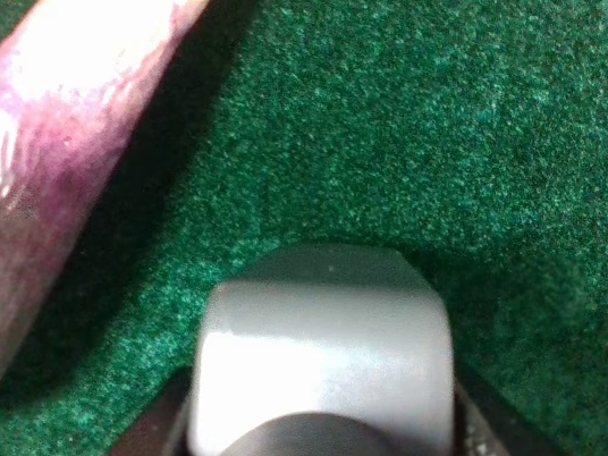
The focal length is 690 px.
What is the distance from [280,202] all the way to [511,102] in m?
0.070

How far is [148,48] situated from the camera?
0.526ft

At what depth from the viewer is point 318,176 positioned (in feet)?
0.639

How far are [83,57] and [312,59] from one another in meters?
0.062

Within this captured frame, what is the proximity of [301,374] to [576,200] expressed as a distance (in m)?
0.136

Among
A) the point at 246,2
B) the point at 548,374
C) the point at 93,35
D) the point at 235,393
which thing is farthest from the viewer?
the point at 548,374

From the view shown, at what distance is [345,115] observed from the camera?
0.630 ft

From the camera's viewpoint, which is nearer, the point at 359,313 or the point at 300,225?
the point at 359,313

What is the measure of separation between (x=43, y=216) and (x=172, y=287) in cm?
5.0

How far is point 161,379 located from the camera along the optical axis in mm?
203

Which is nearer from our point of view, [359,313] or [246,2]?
[359,313]

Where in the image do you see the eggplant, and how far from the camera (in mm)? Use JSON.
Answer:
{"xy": [33, 182], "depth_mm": 154}

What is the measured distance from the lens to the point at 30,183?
15.4 centimetres

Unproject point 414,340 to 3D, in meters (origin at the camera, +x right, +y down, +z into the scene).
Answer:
(0.016, 0.016, 0.098)

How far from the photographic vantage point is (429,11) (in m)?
0.189

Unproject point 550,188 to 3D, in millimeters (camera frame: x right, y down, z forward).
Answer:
(71, -11, 201)

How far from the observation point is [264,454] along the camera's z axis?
8.3 cm

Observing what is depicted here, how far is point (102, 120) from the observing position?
0.159 meters
